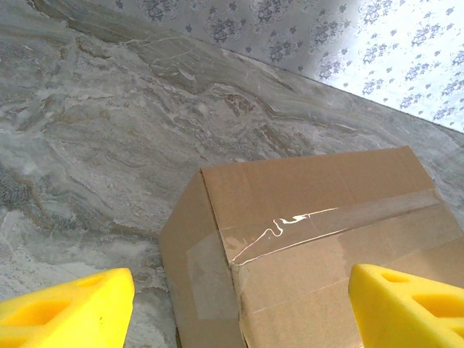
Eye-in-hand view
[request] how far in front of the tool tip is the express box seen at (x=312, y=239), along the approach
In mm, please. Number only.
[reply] 83
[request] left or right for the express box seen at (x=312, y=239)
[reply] right
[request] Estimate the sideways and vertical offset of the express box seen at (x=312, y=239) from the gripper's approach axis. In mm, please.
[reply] right 48, down 48
